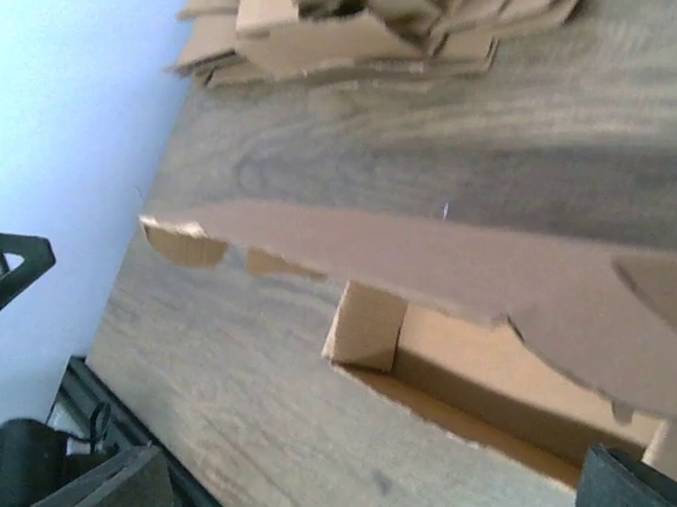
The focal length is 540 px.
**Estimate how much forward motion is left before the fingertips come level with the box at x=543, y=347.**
1.6 centimeters.

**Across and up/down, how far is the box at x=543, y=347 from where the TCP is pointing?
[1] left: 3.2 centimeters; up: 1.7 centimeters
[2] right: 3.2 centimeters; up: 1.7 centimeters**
2

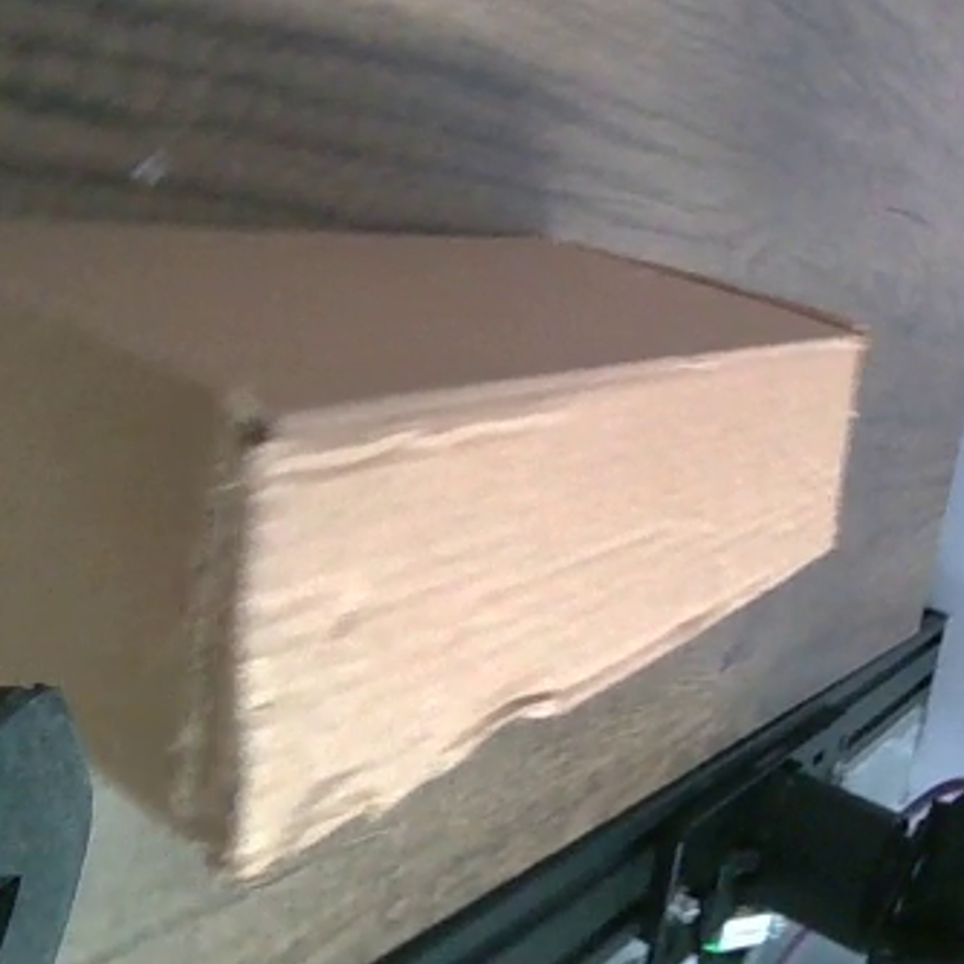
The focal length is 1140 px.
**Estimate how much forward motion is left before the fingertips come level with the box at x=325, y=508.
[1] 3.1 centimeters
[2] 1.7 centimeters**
1

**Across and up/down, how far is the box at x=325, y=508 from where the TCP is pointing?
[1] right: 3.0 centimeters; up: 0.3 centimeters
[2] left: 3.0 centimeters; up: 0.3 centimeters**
2

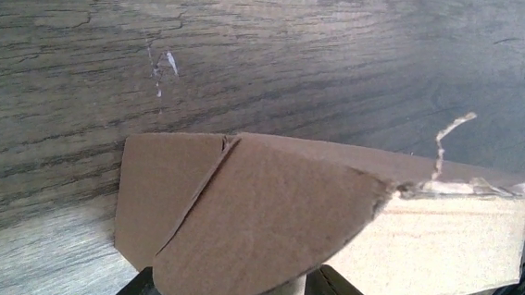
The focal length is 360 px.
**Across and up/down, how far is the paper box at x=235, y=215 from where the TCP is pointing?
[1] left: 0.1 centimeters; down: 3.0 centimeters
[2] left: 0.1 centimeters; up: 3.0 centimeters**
2

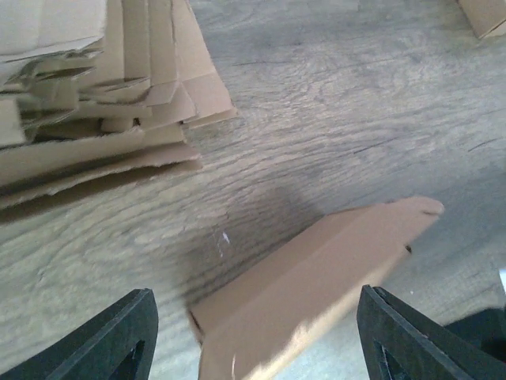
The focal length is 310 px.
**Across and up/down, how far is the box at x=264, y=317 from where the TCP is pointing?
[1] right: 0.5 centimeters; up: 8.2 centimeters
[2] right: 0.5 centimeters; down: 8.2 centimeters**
2

